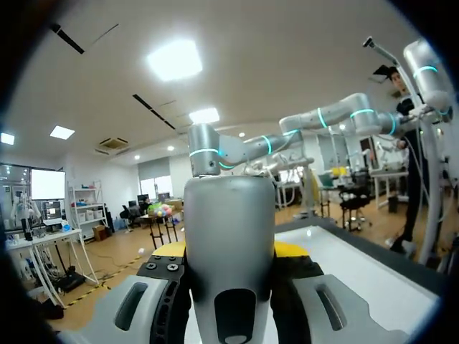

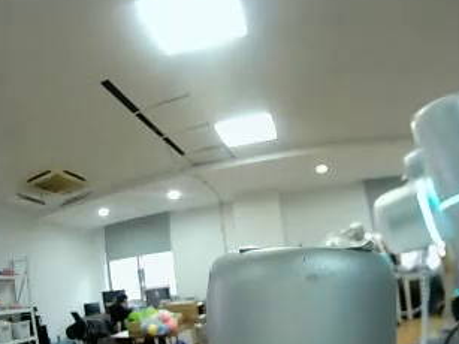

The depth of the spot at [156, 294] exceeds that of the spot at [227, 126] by 1.68 meters.
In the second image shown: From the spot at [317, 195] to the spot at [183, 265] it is 2.53 meters.
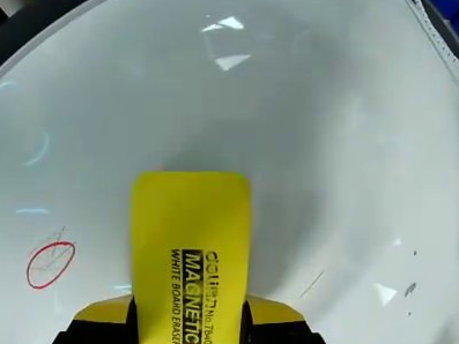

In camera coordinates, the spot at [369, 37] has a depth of 0.17 meters.
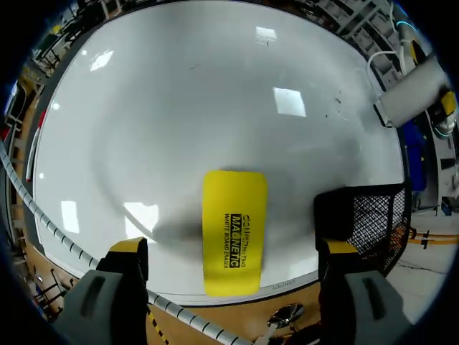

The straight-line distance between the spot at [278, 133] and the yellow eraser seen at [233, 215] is 0.10 meters.
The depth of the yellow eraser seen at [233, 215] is 0.11 meters.
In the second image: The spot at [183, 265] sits 5.17 meters from the camera.
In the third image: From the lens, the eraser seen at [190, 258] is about 0.08 meters away.
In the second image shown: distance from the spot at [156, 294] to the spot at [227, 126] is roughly 3.26 meters
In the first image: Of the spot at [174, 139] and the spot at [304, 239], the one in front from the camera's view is the spot at [304, 239].
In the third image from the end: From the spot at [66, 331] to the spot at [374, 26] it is 5.13 meters.
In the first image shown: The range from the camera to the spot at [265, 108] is 3.23 meters.
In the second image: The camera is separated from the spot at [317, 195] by 4.98 meters.
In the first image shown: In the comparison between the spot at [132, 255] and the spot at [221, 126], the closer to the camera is the spot at [132, 255].
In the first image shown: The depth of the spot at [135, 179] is 5.09 meters.
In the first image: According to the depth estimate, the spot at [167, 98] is 2.22 meters from the camera.
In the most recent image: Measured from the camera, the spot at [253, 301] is 0.13 meters away.
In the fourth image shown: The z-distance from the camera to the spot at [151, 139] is 0.13 meters.
